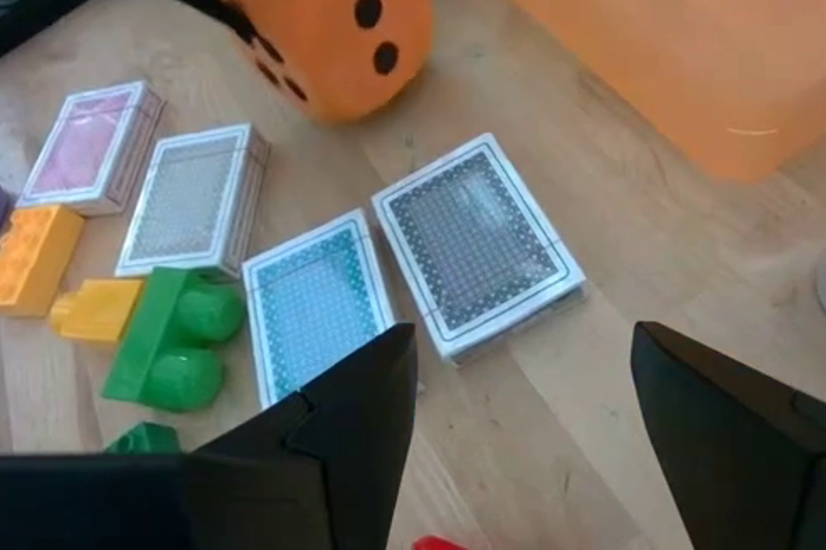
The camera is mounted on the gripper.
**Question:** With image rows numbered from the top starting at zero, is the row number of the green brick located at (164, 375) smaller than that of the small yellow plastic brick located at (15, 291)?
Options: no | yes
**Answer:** no

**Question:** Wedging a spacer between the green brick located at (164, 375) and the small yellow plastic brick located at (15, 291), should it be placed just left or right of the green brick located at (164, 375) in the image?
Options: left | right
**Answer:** left

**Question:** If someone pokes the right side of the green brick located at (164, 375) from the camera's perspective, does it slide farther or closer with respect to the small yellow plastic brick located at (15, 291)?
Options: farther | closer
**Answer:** closer

